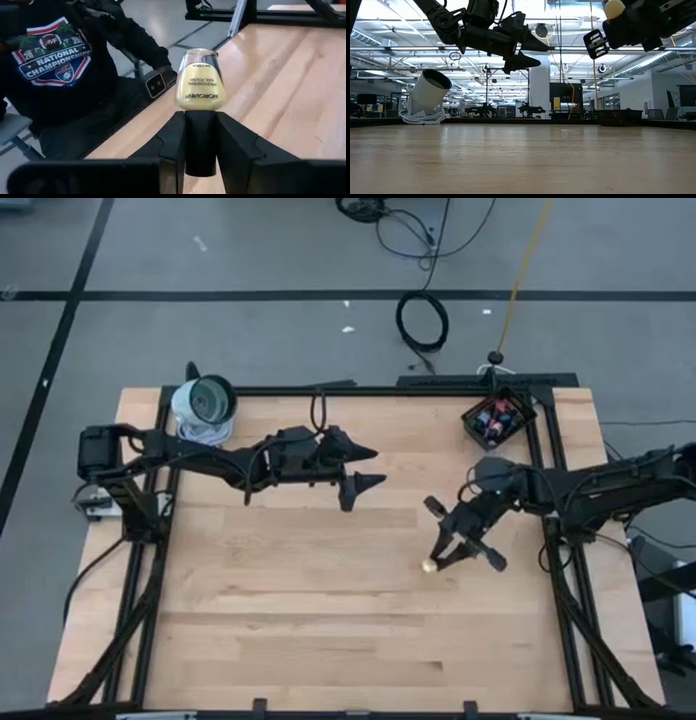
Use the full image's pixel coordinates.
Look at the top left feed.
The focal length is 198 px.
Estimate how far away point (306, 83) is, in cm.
36.9
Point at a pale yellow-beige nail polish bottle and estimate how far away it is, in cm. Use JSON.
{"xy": [197, 85], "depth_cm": 9.8}
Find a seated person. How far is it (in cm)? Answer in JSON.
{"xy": [55, 66], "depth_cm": 46.9}
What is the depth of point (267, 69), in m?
0.431
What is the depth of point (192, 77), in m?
0.100
